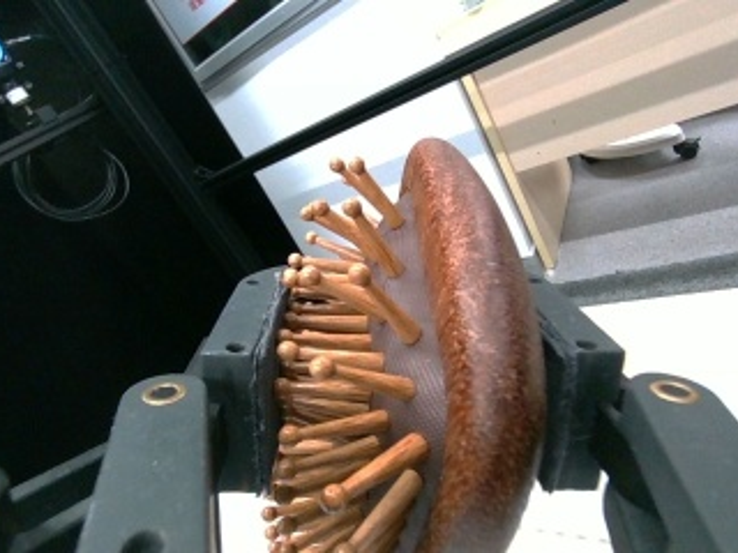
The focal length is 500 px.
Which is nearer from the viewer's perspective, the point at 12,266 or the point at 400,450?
the point at 400,450

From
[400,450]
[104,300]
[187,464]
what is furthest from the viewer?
[104,300]

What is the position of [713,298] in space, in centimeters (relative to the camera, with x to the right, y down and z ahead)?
(22.3, 1.4, 33.3)

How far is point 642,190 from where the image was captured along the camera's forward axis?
1572 mm

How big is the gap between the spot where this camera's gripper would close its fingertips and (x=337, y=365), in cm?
2.6

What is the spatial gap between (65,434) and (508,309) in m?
1.409

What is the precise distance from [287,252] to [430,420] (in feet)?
4.645

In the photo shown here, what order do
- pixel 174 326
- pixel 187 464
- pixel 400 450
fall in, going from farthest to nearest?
pixel 174 326
pixel 400 450
pixel 187 464

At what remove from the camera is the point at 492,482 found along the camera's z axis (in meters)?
0.067

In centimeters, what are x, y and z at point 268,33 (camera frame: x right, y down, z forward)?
(-26.7, -64.7, 131.4)

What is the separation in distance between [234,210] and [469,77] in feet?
2.387

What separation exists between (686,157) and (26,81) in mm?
1862

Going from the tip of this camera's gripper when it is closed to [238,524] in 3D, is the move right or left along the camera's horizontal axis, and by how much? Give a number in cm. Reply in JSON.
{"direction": "left", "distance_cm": 9.4}

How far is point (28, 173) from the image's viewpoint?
3.939 ft

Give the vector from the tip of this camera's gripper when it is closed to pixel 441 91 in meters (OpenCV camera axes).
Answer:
(0.177, -0.472, 1.148)

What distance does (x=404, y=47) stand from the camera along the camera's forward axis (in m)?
1.213

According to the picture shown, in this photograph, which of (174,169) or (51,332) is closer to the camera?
(51,332)

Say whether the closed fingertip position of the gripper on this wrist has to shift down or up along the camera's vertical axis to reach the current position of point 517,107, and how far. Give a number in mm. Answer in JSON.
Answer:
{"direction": "up", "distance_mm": 423}

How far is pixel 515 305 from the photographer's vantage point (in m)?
0.076

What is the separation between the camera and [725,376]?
0.264 m

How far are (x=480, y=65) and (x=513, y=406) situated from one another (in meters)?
0.935

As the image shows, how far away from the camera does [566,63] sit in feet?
3.760

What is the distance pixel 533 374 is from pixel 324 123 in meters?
1.074

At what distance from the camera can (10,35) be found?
1151mm

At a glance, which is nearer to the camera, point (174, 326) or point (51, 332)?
point (51, 332)

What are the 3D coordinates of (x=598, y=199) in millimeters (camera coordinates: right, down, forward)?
(741, -250, 1650)

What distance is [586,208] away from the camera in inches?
64.58
